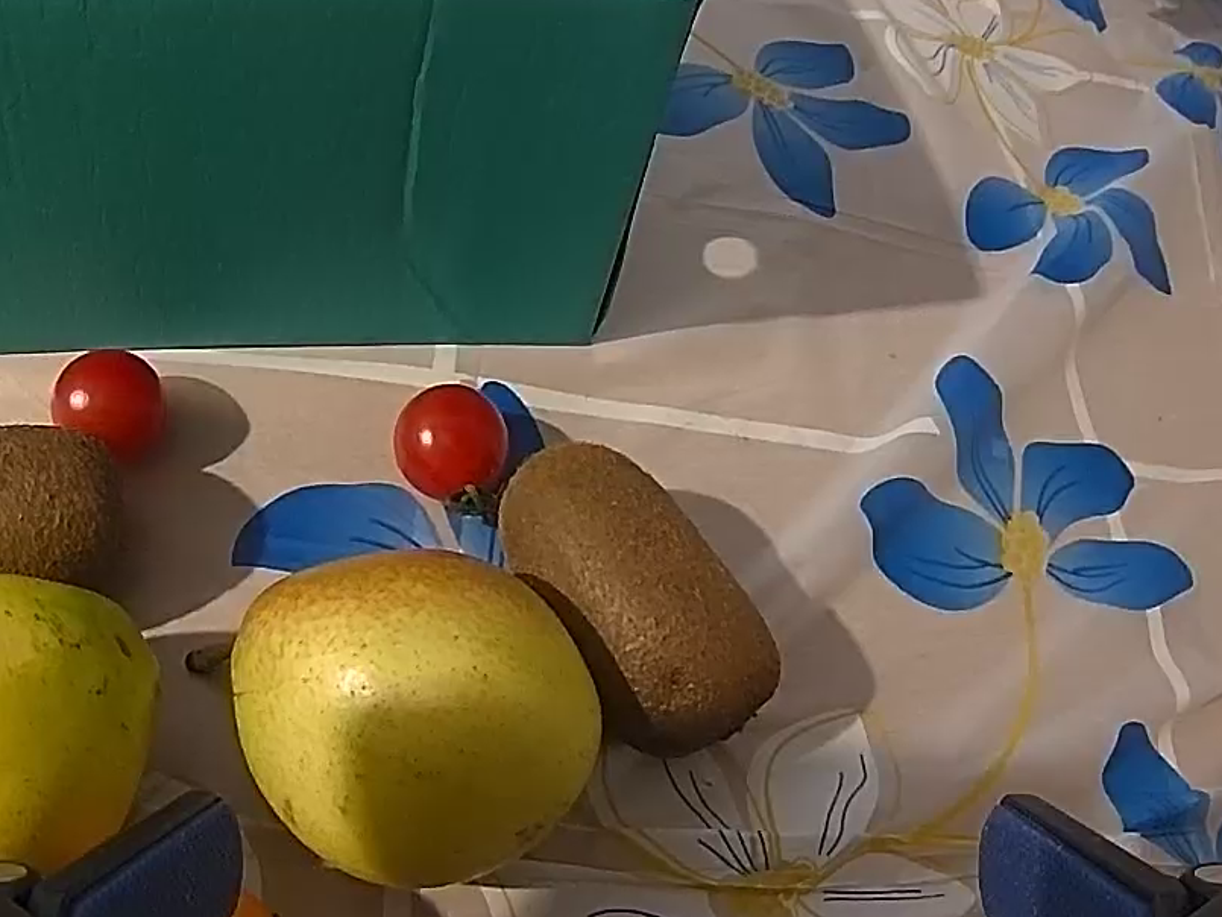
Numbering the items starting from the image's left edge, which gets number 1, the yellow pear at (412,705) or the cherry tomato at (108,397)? the cherry tomato
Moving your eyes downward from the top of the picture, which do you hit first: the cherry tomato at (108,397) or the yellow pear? the cherry tomato
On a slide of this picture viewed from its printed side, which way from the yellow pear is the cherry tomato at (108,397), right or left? left
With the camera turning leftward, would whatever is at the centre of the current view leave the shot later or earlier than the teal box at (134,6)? earlier
